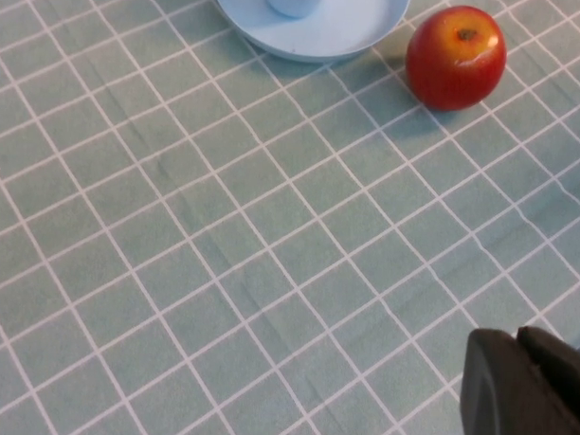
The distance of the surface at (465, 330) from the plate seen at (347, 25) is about 30cm.
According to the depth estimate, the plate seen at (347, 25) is 54cm from the camera.
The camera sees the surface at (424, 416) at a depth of 40cm.
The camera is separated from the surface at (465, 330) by 43cm.
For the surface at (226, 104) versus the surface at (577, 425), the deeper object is the surface at (226, 104).
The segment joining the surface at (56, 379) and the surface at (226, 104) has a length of 26cm.
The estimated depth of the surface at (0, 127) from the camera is 48cm.
